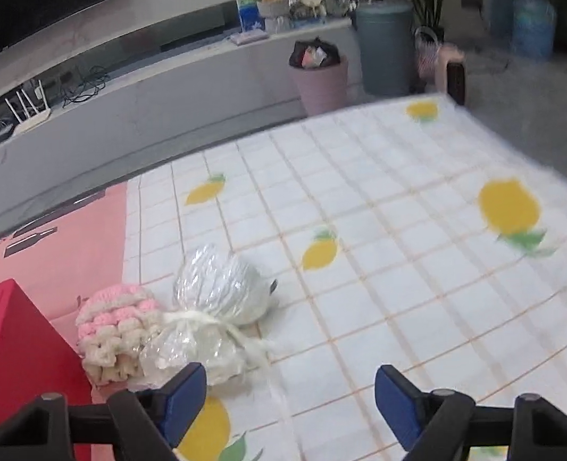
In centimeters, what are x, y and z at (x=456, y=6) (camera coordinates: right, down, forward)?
(93.2, -126.6, 180.7)

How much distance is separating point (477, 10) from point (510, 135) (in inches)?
46.44

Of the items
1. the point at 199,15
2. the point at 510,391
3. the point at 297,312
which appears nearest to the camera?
the point at 510,391

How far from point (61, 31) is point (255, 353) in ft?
5.740

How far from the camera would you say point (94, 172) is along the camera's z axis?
60.94 inches

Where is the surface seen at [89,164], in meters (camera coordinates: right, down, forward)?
(-0.820, -0.298, 1.545)

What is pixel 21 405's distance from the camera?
18.8cm

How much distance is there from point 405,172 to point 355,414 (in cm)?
28.3

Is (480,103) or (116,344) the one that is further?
(480,103)

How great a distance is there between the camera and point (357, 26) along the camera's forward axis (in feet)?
4.795

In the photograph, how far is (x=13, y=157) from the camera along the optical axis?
1.400m

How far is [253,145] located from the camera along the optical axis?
53.6 centimetres

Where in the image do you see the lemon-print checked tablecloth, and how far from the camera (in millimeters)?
(405, 248), 343 millimeters

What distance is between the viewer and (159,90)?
4.839 feet

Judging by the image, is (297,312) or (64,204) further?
(64,204)

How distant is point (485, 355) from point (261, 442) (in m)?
0.168

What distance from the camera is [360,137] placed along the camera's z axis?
505 mm

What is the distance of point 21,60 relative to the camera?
1.385 m
